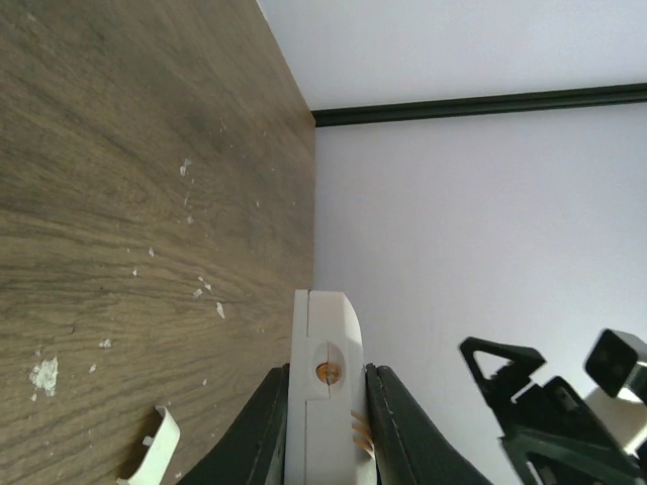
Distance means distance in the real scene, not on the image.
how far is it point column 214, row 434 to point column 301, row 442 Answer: ~364 millimeters
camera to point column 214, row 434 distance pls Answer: ~386 millimeters
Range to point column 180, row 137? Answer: ~341 millimeters
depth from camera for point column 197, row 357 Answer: ~360 millimeters
